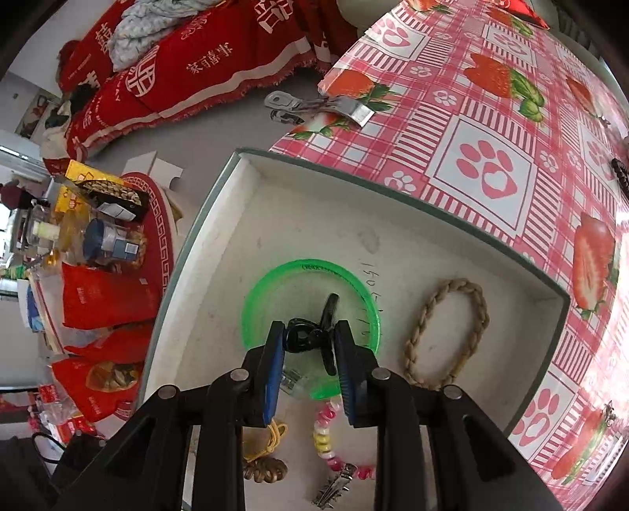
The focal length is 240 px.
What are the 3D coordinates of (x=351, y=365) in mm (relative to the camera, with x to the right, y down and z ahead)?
(16, 35, 82)

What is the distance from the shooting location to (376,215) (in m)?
0.124

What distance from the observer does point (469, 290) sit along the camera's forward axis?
0.353 feet

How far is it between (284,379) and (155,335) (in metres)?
0.091

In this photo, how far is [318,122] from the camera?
15.7 centimetres

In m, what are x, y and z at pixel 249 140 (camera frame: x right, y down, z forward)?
(-0.230, -0.500, 0.838)

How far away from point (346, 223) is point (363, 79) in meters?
0.135

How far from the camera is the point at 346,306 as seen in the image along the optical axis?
12.8 centimetres

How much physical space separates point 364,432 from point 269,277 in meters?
0.107

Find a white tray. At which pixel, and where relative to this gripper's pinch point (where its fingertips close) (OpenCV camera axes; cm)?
[236, 220], offset (-5.0, -6.9, 2.8)

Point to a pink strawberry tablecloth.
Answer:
(491,118)

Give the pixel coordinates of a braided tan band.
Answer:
(444, 330)

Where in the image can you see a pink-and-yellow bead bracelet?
[324,432]

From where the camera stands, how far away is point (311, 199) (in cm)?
14.1

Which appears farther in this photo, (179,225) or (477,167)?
(179,225)

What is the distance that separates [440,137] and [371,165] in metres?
0.055

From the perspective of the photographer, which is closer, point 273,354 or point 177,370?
point 273,354

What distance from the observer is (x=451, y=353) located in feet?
0.355

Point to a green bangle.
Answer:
(256, 299)

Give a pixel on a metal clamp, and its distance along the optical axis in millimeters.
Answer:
(319, 104), 159 millimeters

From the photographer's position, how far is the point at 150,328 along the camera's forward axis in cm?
41.0

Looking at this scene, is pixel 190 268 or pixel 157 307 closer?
pixel 190 268

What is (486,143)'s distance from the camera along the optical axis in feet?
0.384
